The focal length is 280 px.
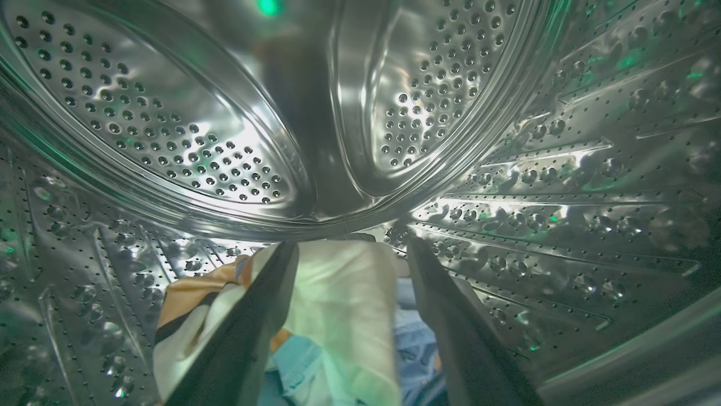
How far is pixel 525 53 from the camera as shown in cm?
22.9

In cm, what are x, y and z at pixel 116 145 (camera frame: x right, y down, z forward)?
(-21.7, -4.7, 24.5)

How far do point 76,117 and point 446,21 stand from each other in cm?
32.0

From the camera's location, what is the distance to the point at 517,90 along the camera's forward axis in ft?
0.793

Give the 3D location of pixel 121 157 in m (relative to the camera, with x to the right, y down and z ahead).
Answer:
(-0.218, -0.037, 0.251)

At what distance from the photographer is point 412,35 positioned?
22.8cm

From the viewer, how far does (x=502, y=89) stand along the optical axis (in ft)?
0.815

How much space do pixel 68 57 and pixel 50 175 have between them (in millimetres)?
106

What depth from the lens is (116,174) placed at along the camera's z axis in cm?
25.6

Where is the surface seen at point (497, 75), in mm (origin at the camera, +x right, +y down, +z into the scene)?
(128, -110, 246)

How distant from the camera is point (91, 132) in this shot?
23.5 cm

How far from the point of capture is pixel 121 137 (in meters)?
0.241

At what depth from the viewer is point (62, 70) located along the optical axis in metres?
0.200

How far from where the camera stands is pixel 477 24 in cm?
22.7
